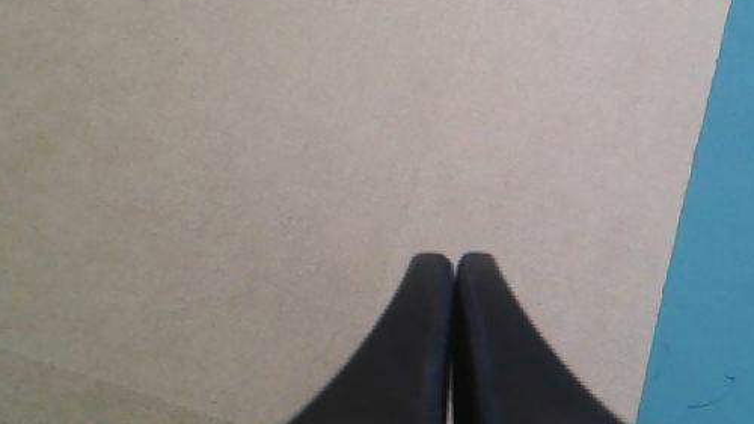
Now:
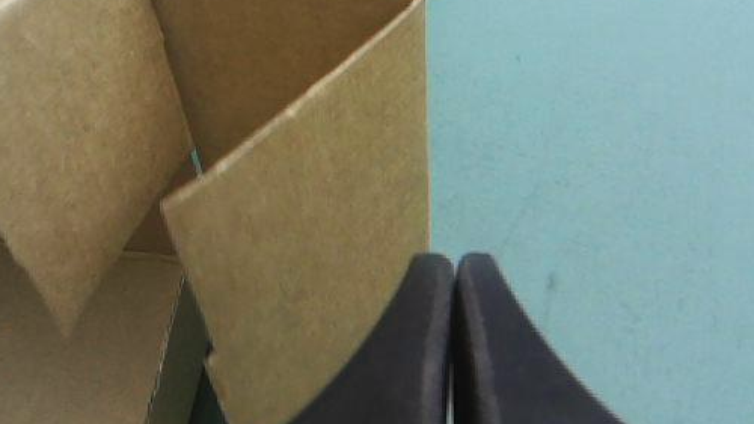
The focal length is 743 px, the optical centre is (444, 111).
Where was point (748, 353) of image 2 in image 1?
out of view
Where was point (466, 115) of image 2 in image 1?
out of view
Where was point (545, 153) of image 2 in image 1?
out of view
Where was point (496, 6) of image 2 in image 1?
out of view
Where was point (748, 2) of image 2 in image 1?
out of view
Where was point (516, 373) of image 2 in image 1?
on the gripper
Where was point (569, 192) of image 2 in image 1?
out of view
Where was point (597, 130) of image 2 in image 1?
out of view
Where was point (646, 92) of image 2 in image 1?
out of view
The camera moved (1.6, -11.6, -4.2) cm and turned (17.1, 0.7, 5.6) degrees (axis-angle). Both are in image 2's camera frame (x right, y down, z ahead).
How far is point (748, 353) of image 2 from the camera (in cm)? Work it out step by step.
In image 1: out of view, so can't triangulate
Depth ≈ 38.0 cm
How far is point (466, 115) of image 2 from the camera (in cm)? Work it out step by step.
In image 1: out of view, so can't triangulate
Depth ≈ 44.8 cm
